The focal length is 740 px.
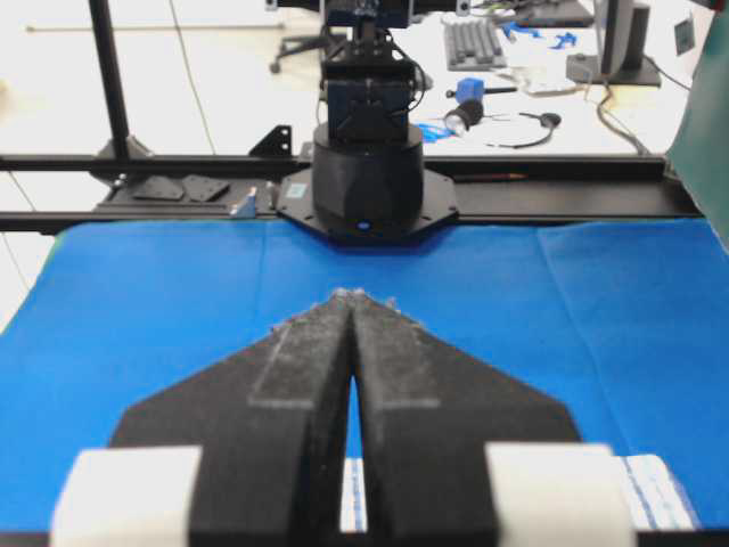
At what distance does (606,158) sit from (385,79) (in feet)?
1.210

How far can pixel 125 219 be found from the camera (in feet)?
2.693

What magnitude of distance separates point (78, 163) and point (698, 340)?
0.723 m

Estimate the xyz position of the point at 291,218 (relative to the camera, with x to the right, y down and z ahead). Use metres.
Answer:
(-0.073, -0.070, 0.786)

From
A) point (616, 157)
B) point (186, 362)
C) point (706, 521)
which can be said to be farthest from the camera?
point (616, 157)

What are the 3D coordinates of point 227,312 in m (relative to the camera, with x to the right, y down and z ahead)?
(-0.119, 0.026, 0.666)

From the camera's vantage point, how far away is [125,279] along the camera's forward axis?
0.712 meters

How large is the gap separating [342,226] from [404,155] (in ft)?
0.318

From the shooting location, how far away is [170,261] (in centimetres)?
74.2

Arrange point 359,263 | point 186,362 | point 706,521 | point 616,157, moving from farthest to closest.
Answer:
point 616,157 → point 359,263 → point 186,362 → point 706,521

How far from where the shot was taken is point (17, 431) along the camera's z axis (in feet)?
1.752

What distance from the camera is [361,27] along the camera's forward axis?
2.147 ft

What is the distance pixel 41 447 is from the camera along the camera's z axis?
1.708 feet

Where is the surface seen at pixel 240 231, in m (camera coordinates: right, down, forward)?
(-0.128, -0.056, 0.796)

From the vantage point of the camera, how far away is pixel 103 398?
566 millimetres

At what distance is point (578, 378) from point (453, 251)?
22.0cm

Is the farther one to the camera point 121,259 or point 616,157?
point 616,157

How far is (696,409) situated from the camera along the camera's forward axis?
1.839ft

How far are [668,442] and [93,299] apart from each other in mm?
500

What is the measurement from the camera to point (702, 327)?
65.3 cm

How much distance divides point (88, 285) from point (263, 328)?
0.188 meters

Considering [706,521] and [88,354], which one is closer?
[706,521]

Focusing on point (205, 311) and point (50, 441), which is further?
point (205, 311)
